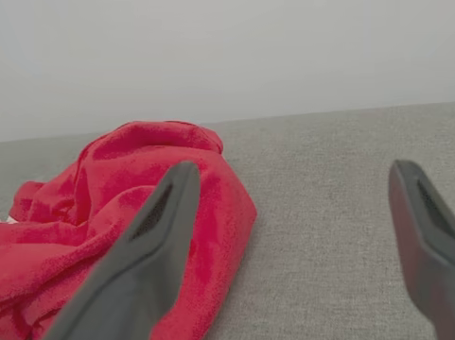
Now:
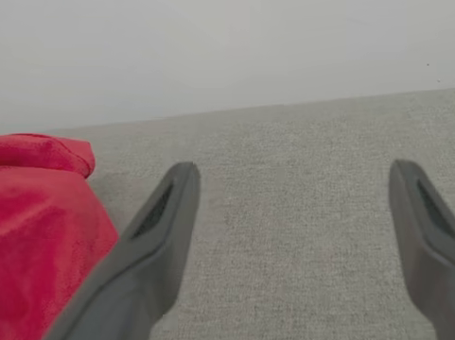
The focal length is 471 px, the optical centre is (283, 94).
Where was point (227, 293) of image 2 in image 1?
[339, 248]
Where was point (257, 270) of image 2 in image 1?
[361, 233]
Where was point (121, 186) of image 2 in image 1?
[235, 169]
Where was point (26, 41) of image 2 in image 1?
[129, 49]
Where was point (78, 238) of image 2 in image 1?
[229, 198]
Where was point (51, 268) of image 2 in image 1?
[212, 218]
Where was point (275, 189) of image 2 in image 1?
[367, 174]
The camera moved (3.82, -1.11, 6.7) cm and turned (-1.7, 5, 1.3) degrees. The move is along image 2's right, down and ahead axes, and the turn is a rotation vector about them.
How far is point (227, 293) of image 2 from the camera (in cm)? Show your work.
Same point in image 1: (339, 248)
Lens distortion: small
Without the rotation = (339, 248) rotated by (1.7, -5, -1.3) degrees = (301, 231)
Parallax in x = 301 - 227 = 74 px
Pixels from centre = 301 - 283 = 18 px
Depth = (focal length × move right - pixels from centre × move ahead) / parallax = (471 × 3.82 - 18 × 6.7) / 74 = (1799.22 - 120.6) / 74 = 1678.62 / 74 = 22.7 cm
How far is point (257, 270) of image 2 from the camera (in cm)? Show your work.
Same point in image 1: (361, 233)
Lens distortion: small
Without the rotation = (361, 233) rotated by (1.7, -5, -1.3) degrees = (322, 215)
Parallax in x = 322 - 257 = 65 px
Pixels from centre = 322 - 283 = 39 px
Depth = (focal length × move right - pixels from centre × move ahead) / parallax = (471 × 3.82 - 39 × 6.7) / 65 = (1799.22 - 261.3) / 65 = 1537.92 / 65 = 23.7 cm
